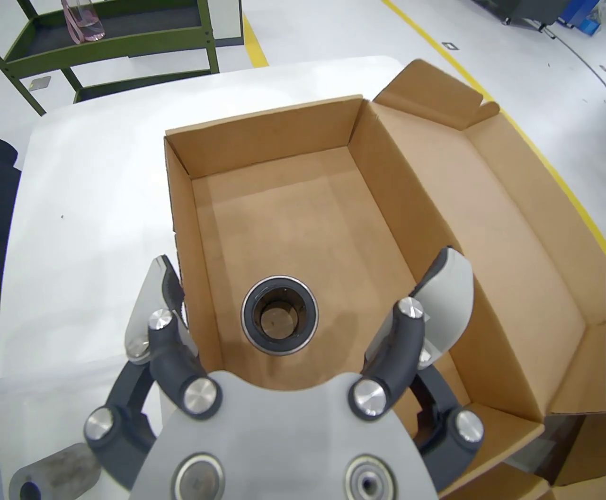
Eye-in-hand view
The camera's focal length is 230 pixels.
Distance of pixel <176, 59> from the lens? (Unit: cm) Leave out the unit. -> 133.2
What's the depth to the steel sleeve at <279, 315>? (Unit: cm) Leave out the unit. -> 21.1
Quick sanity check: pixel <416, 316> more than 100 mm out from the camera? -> no
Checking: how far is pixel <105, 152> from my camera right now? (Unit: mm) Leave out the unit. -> 283
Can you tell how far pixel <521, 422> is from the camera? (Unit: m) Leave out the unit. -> 0.137
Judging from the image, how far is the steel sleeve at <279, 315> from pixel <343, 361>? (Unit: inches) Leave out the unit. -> 2.7
